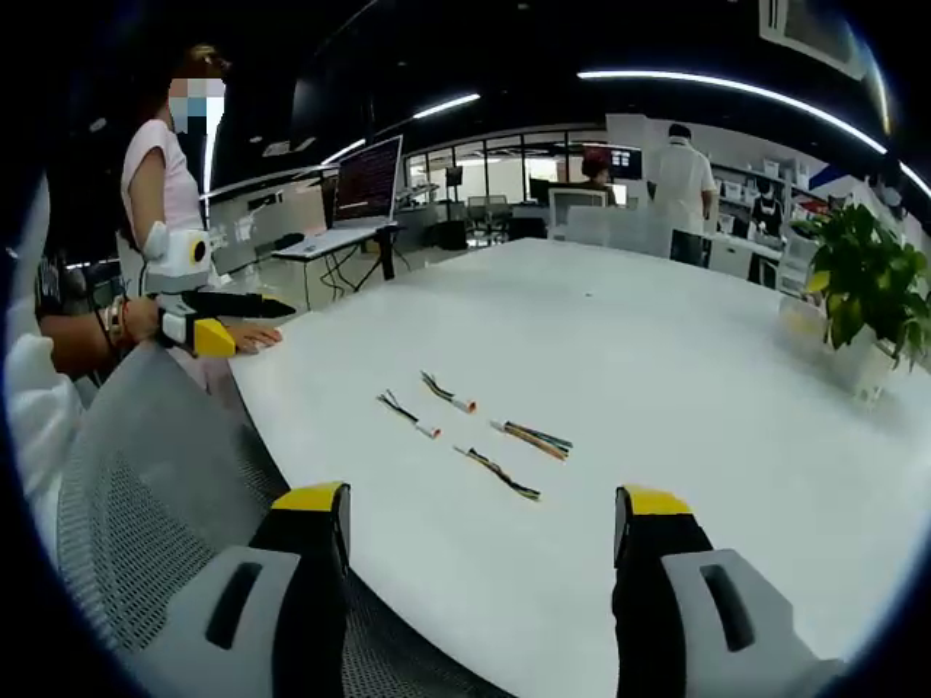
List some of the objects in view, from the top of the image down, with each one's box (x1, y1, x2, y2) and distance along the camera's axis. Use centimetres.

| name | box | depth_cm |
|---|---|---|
| black computer monitor | [333, 137, 401, 222] | 74.7 |
| black computer monitor | [608, 145, 643, 180] | 252.4 |
| black computer monitor | [445, 166, 464, 188] | 417.5 |
| gray mesh chair | [466, 196, 487, 231] | 488.2 |
| white chair | [559, 205, 611, 247] | 114.5 |
| white chair | [604, 208, 671, 259] | 102.3 |
| short multicolored wire bundle | [490, 422, 573, 461] | 26.4 |

